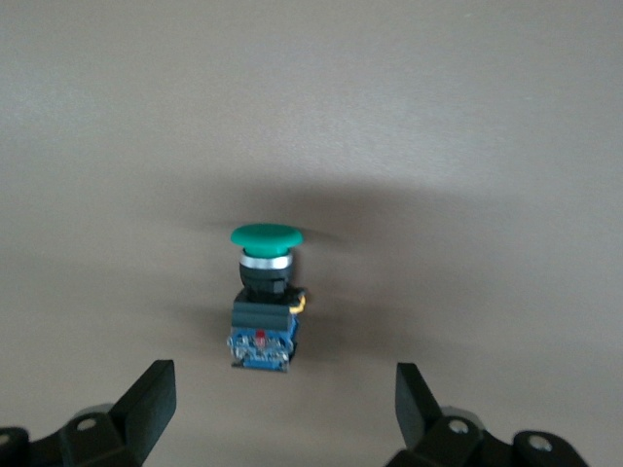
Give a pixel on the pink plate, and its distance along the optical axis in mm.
I don't see a pink plate.

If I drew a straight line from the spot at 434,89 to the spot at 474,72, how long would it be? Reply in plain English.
~22 mm

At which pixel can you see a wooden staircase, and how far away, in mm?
I'd need a view that shows the wooden staircase, and this one doesn't.

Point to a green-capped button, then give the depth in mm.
265,303, 203 mm

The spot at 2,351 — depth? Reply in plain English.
The spot at 2,351 sits about 258 mm away.

